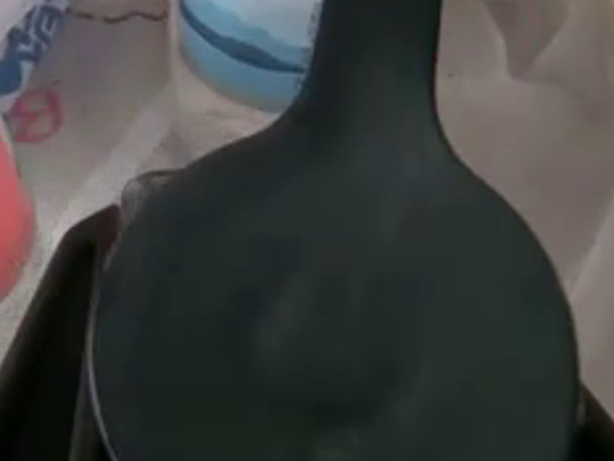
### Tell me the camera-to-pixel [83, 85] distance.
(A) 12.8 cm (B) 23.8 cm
(B)

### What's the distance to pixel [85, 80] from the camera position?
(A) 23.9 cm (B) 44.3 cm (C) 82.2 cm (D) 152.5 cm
(A)

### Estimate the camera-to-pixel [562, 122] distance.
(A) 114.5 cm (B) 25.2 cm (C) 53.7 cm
(B)

